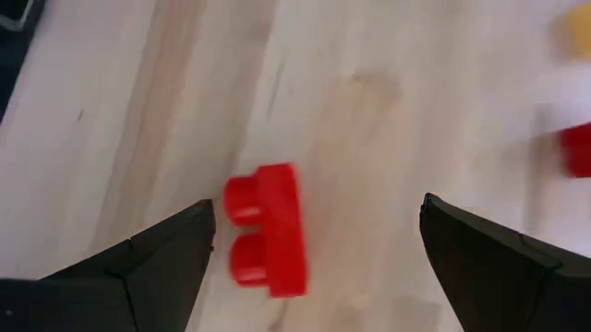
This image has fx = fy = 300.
* **hand lateral shift for the red brick @ 266,229:** Left by 2.5 cm.
* **approach-axis distance from the fingertips to the red brick @ 266,229:** 3.5 cm.
* **the red brick @ 266,229 vertical misalignment, end effector frame:** Down by 2.9 cm.
